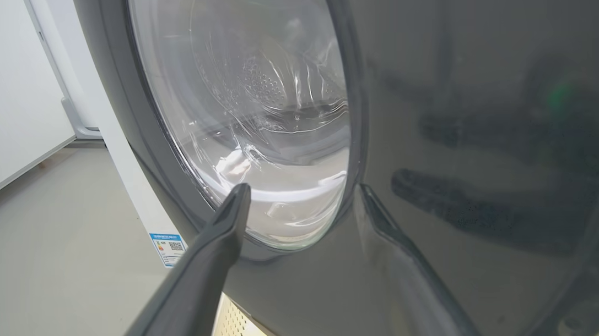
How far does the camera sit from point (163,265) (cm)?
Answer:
66 centimetres.
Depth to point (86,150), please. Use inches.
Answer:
46 inches.
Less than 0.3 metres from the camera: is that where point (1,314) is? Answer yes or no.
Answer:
No.
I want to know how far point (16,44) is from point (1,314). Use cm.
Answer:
89 centimetres.
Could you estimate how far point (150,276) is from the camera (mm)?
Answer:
634 millimetres.
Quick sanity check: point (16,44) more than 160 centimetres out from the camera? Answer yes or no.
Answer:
No.
